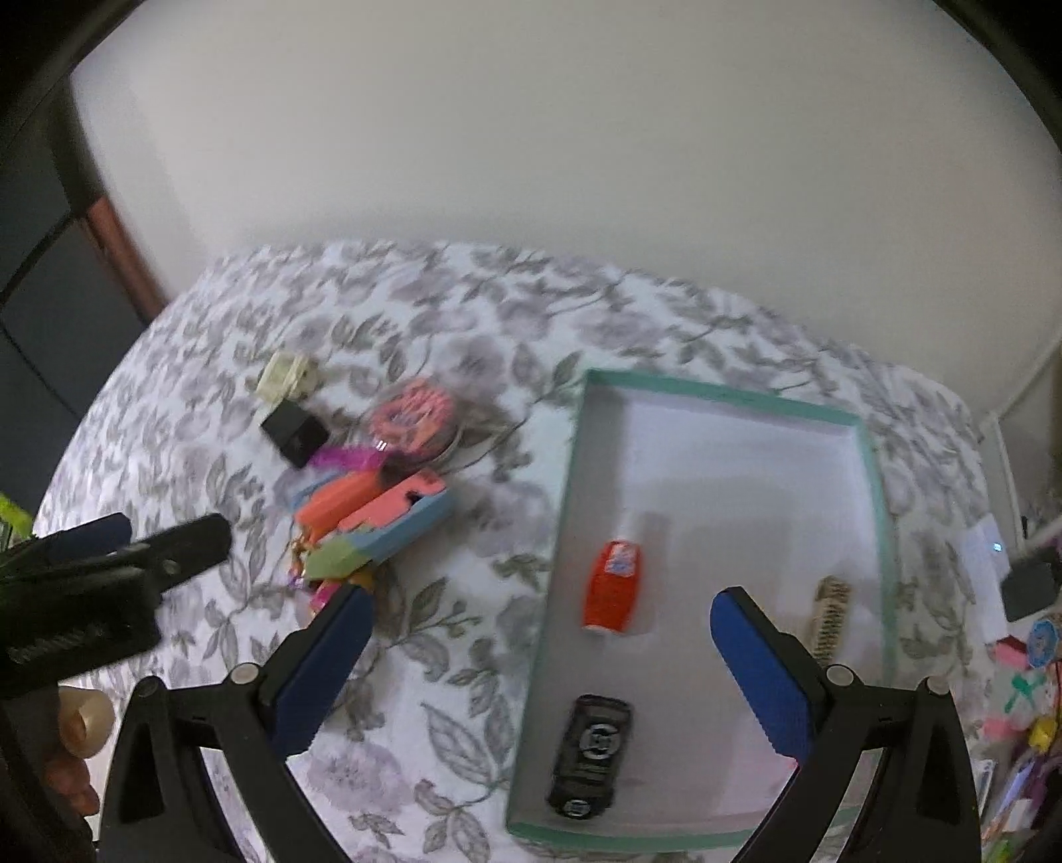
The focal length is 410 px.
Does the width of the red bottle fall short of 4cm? Yes
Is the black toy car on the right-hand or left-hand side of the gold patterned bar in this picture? left
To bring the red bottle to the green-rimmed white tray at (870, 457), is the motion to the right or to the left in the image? right
